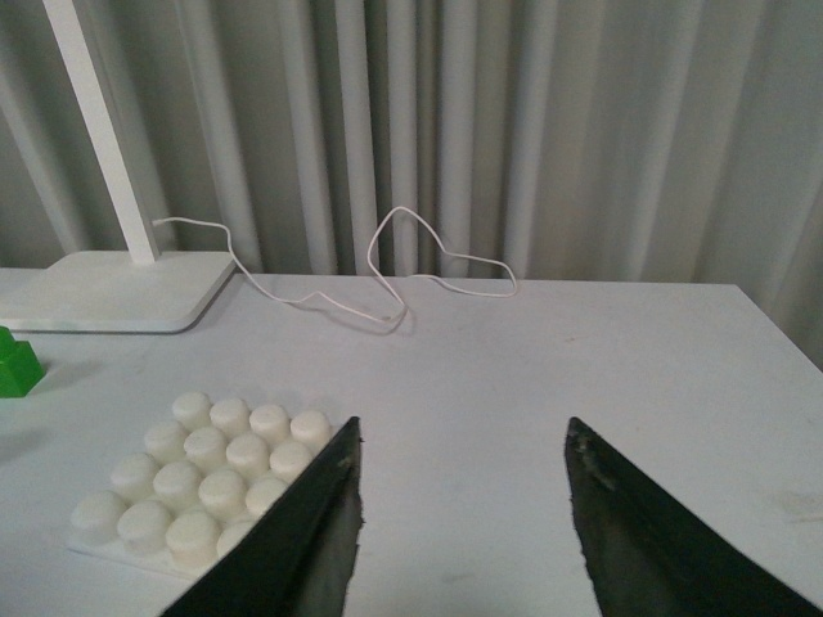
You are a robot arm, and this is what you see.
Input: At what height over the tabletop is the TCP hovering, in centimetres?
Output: The tips are 19.8 centimeters up.
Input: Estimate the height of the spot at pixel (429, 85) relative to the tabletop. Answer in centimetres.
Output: Its height is 19.9 centimeters.
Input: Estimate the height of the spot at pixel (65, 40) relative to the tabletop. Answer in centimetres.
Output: It's 24.7 centimeters up.
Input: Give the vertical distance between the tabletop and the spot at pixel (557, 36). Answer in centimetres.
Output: It's 24.2 centimeters up.
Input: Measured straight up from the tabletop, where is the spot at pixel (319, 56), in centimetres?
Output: Its height is 22.5 centimeters.
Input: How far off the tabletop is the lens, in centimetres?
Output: The camera is at 26.9 centimeters.
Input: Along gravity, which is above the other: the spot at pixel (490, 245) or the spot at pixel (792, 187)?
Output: The spot at pixel (792, 187) is higher.
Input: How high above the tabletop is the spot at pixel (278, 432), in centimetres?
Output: It's 2.0 centimeters up.
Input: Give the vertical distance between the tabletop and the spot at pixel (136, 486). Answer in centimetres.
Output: It's 2.1 centimeters up.
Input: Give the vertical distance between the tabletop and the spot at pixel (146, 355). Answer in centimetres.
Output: It's 0.0 centimeters up.
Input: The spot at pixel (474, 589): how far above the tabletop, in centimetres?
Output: It's 0.0 centimeters up.
